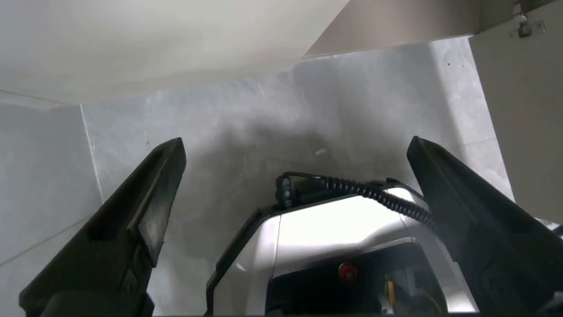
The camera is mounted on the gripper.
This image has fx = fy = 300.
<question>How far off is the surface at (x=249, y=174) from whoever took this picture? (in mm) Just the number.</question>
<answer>653</answer>
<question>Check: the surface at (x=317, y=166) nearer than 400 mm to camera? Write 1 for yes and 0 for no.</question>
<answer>0</answer>
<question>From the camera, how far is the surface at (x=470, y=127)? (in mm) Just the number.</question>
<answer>724</answer>
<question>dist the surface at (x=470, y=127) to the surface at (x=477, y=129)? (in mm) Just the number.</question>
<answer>19</answer>
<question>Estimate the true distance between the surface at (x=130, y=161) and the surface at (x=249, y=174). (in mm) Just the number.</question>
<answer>247</answer>
